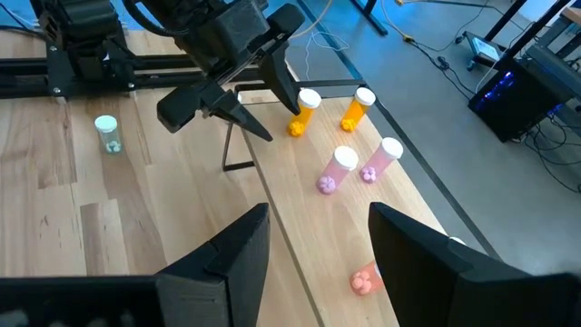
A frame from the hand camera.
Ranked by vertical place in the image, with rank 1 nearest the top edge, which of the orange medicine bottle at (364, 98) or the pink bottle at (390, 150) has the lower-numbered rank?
the orange medicine bottle

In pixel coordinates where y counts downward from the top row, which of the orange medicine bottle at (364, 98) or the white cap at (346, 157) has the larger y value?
the white cap

